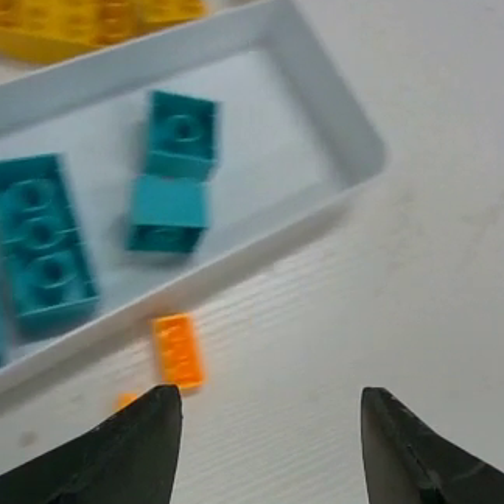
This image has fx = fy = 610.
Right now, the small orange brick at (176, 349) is 0.121 m from the gripper tips.
